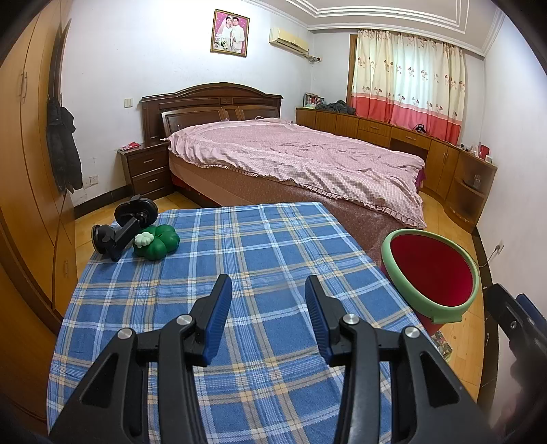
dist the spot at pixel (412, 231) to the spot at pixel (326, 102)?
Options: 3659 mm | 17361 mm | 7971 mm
3659 mm
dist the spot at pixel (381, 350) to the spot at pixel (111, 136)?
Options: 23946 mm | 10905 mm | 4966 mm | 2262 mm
2262 mm
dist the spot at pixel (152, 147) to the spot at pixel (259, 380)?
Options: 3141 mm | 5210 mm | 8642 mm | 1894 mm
1894 mm
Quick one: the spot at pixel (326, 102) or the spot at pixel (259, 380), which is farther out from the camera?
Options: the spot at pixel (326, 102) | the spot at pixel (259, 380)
the spot at pixel (326, 102)
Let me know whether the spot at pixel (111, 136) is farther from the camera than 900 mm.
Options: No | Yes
Yes
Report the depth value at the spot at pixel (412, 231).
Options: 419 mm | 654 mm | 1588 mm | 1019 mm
419 mm
